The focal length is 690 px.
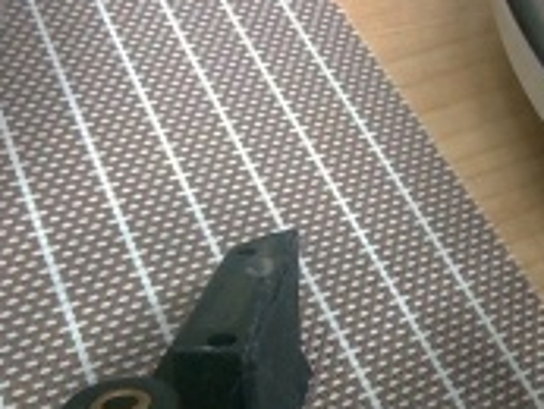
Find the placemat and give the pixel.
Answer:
(99, 140)

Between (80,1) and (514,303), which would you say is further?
(80,1)

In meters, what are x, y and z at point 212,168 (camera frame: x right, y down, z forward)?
(-0.011, -0.006, 0.132)

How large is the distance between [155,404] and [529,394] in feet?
0.237

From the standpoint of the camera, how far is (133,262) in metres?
0.118

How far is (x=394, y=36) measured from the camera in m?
0.159

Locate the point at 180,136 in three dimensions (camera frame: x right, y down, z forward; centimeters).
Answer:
(-1.7, -1.3, 13.6)

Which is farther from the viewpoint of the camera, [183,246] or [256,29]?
[256,29]

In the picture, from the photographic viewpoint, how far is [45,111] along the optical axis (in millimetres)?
137

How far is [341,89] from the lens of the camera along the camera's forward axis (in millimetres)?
147

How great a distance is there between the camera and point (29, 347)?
0.355 feet

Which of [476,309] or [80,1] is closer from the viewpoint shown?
[476,309]

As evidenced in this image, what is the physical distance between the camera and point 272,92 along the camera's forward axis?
0.145 m

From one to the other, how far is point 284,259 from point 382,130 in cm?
6.3

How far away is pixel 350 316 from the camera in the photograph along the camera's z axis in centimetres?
11.5

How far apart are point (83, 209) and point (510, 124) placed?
8.9 centimetres

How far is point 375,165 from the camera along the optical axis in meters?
0.135
